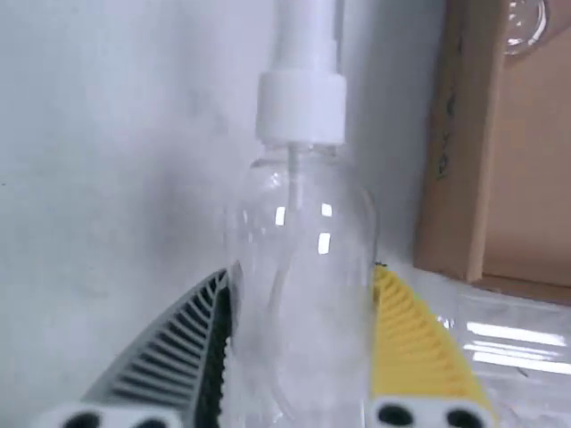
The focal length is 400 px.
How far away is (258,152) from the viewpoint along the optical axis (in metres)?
0.182

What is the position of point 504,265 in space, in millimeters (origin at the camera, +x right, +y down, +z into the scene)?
(95, 22, 176)

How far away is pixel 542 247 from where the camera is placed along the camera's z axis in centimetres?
17.7

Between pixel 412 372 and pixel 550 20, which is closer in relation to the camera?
pixel 412 372

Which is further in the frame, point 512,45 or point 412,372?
point 512,45

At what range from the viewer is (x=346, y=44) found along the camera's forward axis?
0.613ft

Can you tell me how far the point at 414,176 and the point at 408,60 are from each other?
0.178ft

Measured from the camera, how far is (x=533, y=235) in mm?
177

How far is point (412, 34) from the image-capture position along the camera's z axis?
0.187m

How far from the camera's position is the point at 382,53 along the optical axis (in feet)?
0.613

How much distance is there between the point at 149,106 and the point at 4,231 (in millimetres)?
84

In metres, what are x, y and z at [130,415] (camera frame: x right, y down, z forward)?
(-0.034, 0.044, 0.088)

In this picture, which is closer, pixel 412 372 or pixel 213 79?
pixel 412 372

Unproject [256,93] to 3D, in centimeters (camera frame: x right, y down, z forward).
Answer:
(-1.4, -5.6, 18.5)

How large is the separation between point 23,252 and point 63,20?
108mm

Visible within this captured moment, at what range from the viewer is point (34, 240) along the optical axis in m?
0.178

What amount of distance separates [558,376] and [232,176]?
0.543 feet

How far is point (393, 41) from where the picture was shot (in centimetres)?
18.7

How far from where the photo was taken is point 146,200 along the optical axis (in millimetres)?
180

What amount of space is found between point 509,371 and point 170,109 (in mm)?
188

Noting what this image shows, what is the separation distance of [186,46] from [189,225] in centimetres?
8.3
